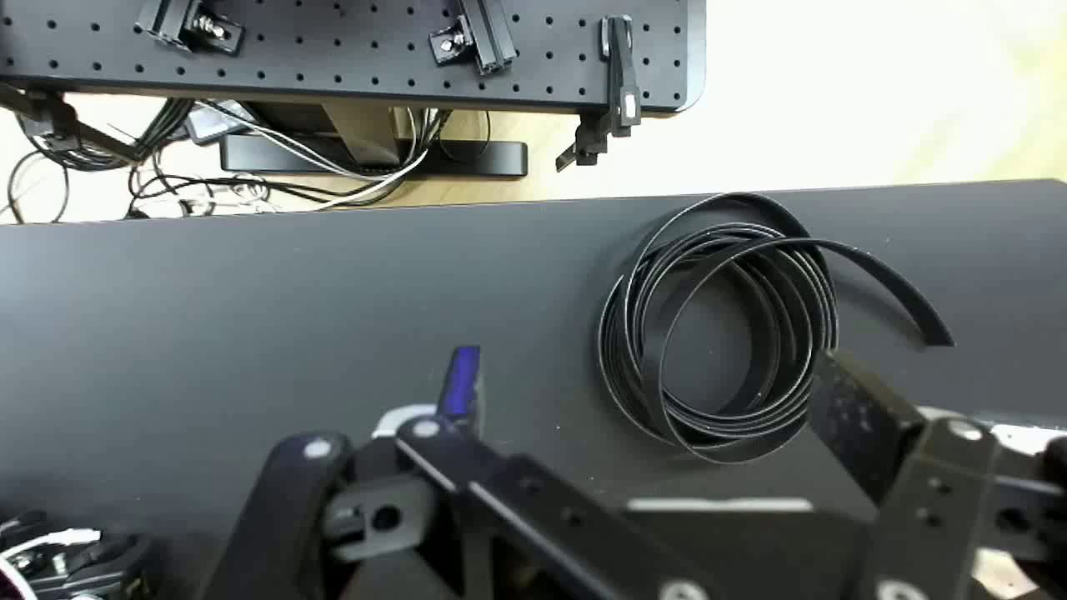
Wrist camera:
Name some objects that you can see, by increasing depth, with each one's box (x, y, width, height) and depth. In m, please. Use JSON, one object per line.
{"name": "coiled black strap", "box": [597, 193, 357, 270], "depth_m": 0.548}
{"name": "black perforated metal board", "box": [0, 0, 705, 112], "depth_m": 0.549}

